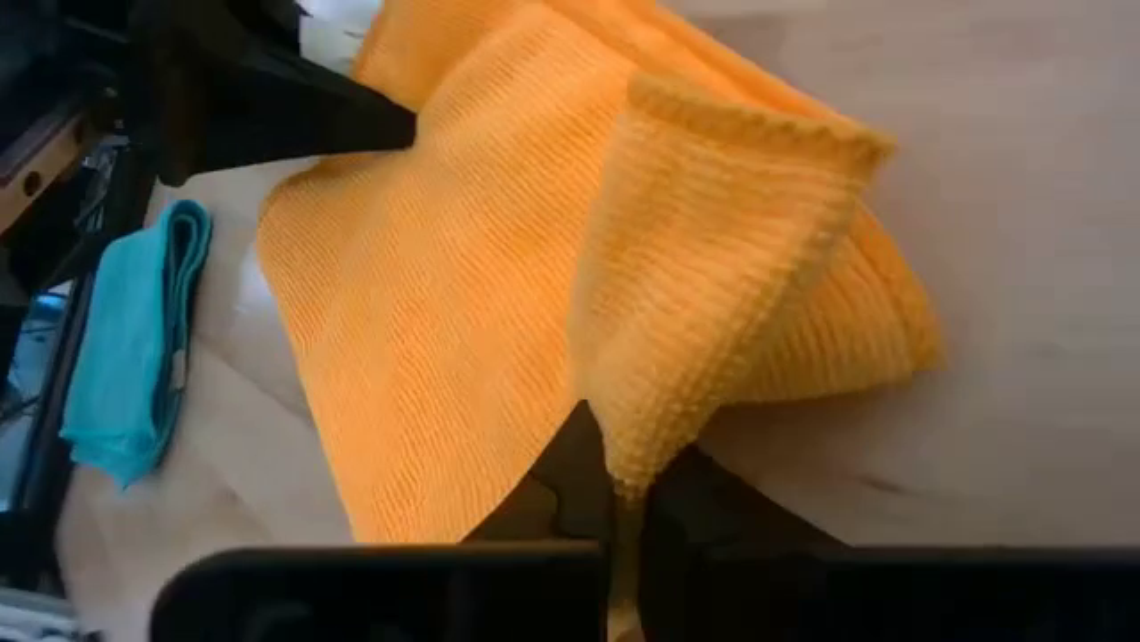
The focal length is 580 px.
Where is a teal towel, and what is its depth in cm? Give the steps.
Position in the image: (132, 339)
Edge pixels: (106, 473), (168, 205)
Apparent size = sqrt((168 - 106)^2 + (473 - 205)^2) = 275 px
Physical size ≈ 15.3 cm
Depth = focal length * physical size / apparent size = 580 * 15.3 / 275 = 32.3 cm
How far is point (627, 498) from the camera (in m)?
0.09
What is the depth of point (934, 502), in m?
0.09
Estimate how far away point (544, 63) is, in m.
0.15
